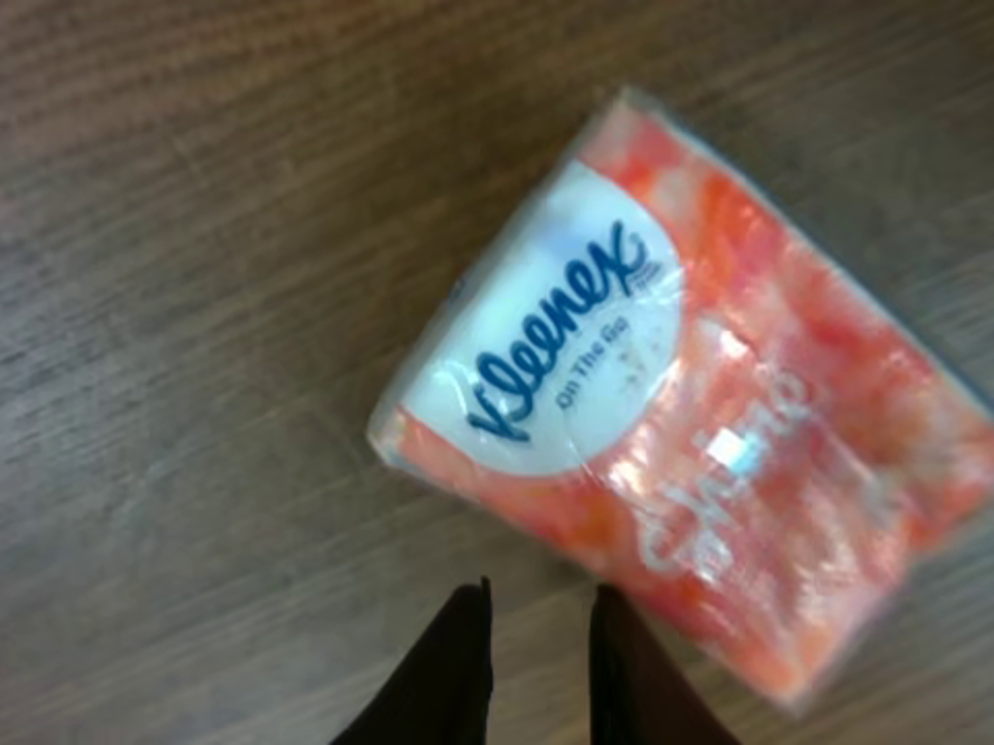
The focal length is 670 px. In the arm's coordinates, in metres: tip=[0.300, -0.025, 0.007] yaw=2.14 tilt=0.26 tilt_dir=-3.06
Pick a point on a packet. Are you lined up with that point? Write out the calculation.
Packet: at (663, 392)
Spot straight below the gripper: (524, 551)
Error right in the picture ≈ 0.014 m
Error up in the picture ≈ 0.034 m
Picture right, in the arm's axes = (cos(yaw), sin(yaw)) = (cos(2.14), sin(2.14)) = (-0.539, 0.842)
Picture up, in the arm's axes = (-sin(yaw), cos(yaw)) = (-0.842, -0.539)
Move = error right * picture right + error up * picture up = 0.014 * (-0.539, 0.842) + 0.034 * (-0.842, -0.539) = (-0.036, -0.007) m
Goal = tip + move = (0.300, -0.025) + (-0.036, -0.007) = (0.264, -0.032) m
Distance to move = sqrt((-0.036)^2 + (-0.007)^2) = 0.037 m
Lined up (within 0.02 m)? 0.037 >= 0.02, so no
